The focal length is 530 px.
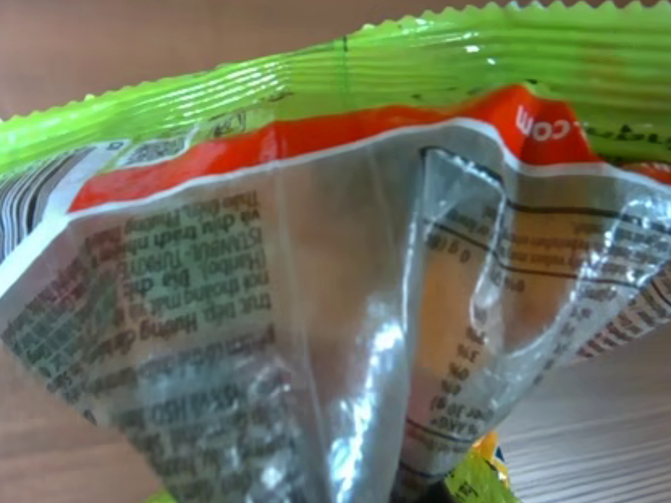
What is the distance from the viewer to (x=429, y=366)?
0.212ft

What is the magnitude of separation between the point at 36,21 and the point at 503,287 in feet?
0.968

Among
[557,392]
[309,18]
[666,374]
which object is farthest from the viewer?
[666,374]

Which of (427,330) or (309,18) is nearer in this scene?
(427,330)

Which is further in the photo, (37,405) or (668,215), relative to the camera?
(37,405)

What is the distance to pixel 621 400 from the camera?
0.400 m

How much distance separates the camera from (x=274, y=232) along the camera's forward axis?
70 mm

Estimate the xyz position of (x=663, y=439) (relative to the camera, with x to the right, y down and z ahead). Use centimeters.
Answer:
(26.8, 15.3, 41.6)

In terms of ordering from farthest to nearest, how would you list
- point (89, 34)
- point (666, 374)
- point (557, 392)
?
point (666, 374), point (557, 392), point (89, 34)

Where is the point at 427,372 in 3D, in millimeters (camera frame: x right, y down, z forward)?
(11, 15, 64)

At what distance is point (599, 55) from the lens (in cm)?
8.7

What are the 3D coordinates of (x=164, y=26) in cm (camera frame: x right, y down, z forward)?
(-9.4, -12.3, 28.8)

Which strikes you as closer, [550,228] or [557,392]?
[550,228]

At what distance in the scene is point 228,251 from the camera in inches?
2.75

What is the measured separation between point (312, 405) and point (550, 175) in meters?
0.043

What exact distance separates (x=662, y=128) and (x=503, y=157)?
37mm

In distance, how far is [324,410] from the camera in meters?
0.062

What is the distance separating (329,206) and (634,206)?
0.132ft

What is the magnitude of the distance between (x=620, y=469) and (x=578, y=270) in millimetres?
425

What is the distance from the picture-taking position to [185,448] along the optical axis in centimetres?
6.3

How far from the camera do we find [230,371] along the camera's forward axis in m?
0.064

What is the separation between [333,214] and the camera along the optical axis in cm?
7.1

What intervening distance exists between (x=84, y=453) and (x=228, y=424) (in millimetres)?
278
